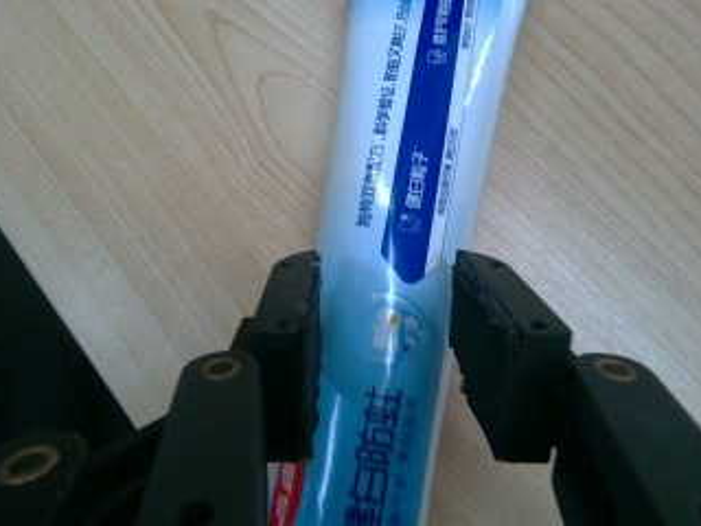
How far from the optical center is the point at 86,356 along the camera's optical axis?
0.486ft

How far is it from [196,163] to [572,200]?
11.8 centimetres

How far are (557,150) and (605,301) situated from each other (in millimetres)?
47

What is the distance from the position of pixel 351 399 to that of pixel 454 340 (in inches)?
0.93

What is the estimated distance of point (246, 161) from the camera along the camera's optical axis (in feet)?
0.50

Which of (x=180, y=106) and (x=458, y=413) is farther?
(x=180, y=106)

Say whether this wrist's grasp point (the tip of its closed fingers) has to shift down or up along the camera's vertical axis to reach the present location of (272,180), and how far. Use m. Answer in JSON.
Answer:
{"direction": "up", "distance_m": 0.033}

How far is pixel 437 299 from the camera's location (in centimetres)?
9.8

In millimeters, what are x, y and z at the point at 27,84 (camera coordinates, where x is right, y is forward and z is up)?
(-113, 164, 63)

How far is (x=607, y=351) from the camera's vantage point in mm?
135

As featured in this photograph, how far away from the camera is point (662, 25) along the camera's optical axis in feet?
0.48

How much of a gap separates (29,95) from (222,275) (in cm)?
9.6

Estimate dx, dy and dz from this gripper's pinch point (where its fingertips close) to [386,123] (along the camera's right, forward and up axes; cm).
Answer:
(0.2, 1.1, 4.2)

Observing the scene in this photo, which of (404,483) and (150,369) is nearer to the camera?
(404,483)

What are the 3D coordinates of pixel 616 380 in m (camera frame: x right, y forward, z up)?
(0.037, 0.066, -0.016)

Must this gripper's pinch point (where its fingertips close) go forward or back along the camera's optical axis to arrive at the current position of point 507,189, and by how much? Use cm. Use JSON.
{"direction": "forward", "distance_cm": 3.2}

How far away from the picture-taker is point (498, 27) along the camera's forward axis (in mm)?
122

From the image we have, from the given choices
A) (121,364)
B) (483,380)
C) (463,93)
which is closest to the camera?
(483,380)

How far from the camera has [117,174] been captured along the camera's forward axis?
0.512 feet

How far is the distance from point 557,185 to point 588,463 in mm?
99

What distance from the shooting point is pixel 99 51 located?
6.43 inches

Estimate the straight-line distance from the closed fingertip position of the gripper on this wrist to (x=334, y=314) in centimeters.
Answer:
1.8

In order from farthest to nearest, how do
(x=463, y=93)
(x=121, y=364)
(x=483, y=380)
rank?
(x=121, y=364)
(x=463, y=93)
(x=483, y=380)

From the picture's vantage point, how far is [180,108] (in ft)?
0.52

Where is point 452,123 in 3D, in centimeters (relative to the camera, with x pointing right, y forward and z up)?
(2.6, 12.4, 3.6)

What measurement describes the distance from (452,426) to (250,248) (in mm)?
80

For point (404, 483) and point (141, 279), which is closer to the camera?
point (404, 483)
